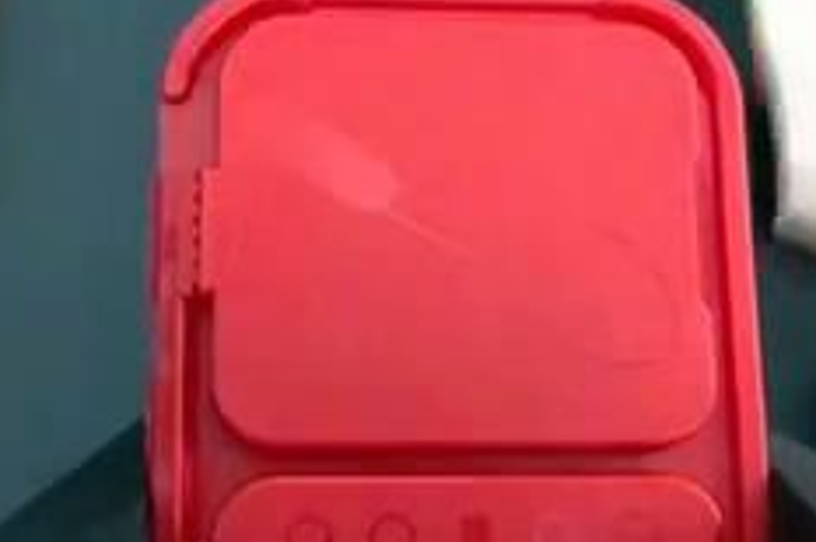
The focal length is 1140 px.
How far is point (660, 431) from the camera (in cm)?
8.4
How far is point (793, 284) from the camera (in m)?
0.207
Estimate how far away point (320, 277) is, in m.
0.086
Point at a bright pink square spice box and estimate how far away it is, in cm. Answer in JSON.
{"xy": [446, 358], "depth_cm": 8.5}
